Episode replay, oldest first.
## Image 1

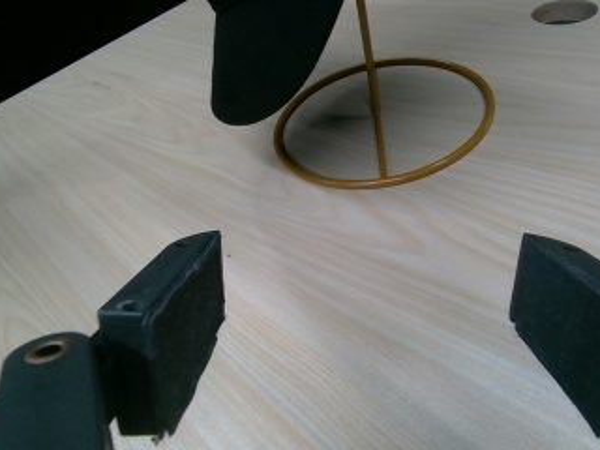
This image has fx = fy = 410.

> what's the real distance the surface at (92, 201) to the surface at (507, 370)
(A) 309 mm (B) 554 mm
(A) 309 mm
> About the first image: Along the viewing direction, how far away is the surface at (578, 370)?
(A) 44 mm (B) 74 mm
(B) 74 mm
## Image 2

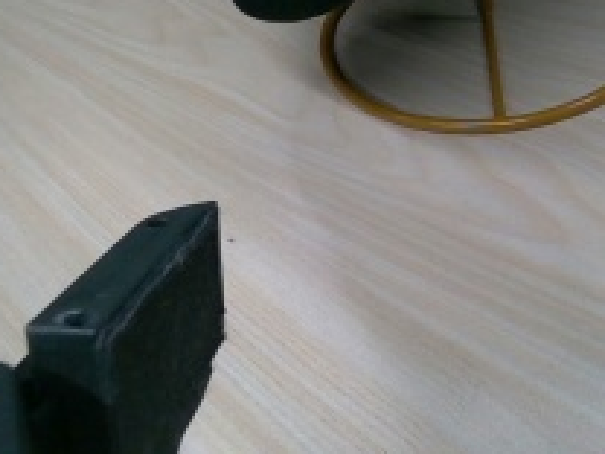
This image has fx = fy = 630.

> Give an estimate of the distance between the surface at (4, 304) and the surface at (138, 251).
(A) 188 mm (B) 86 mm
(A) 188 mm
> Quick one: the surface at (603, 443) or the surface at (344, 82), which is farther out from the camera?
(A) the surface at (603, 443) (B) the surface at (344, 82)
(B) the surface at (344, 82)
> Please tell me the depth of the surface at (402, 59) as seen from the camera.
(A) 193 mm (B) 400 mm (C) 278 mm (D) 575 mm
(C) 278 mm
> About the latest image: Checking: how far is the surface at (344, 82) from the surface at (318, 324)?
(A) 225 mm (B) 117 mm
(B) 117 mm
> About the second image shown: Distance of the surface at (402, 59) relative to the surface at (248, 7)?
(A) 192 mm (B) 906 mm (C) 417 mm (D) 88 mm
(D) 88 mm
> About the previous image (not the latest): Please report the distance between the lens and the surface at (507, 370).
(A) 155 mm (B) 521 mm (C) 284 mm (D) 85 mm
(A) 155 mm
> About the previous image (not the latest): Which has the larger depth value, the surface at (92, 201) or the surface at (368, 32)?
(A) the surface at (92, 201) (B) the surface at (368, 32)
(A) the surface at (92, 201)
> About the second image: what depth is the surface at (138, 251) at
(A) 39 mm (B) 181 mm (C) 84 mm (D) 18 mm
(C) 84 mm
